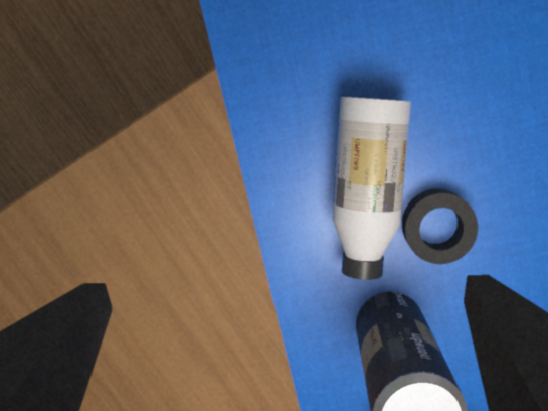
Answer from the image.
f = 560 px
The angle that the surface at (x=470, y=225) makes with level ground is 0°.
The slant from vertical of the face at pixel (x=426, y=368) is 1°.
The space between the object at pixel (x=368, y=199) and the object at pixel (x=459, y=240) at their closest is 0.6 cm.
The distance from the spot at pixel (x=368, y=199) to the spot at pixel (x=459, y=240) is 8.5 cm.
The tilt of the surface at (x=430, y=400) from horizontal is 0°.
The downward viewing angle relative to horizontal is 78°.
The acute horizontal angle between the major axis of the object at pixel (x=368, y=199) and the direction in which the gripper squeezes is 85°.
